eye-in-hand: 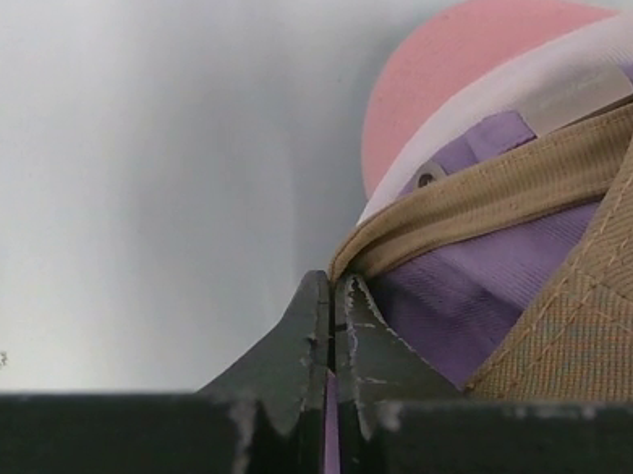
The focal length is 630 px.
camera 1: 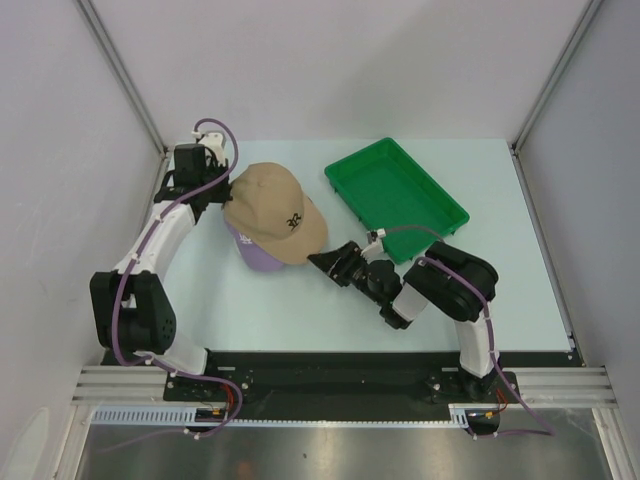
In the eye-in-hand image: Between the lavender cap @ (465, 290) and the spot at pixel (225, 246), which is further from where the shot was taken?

spot at pixel (225, 246)

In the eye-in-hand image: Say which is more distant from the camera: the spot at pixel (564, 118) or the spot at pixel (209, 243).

spot at pixel (209, 243)

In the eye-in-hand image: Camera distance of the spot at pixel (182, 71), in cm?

31.8

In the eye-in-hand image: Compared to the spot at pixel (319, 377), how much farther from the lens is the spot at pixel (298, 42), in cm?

23.1

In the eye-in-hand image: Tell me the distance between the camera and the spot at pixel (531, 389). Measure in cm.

11.2

